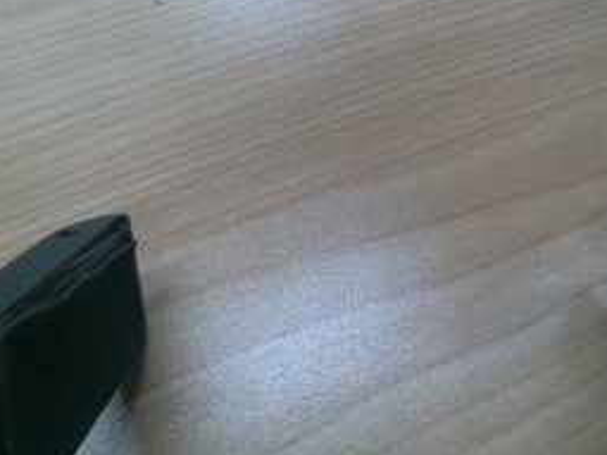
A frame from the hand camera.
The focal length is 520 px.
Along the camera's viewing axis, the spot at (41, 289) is 0.07 meters out.
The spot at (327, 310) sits 0.10 meters from the camera.
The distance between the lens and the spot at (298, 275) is 0.10 meters.
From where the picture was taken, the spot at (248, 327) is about 0.10 meters away.
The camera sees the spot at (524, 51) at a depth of 0.13 meters.
